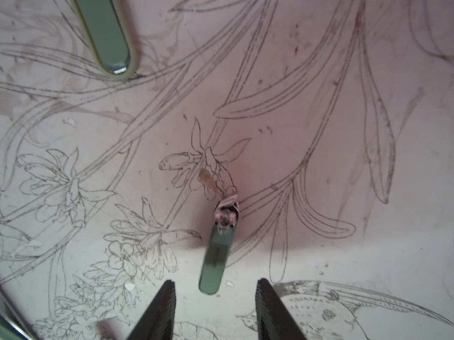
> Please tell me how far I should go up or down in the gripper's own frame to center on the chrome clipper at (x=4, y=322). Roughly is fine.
4 cm down
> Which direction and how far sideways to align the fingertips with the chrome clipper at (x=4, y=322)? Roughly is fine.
13 cm to the left
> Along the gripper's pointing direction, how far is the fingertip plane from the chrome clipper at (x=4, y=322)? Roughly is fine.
About 1 cm
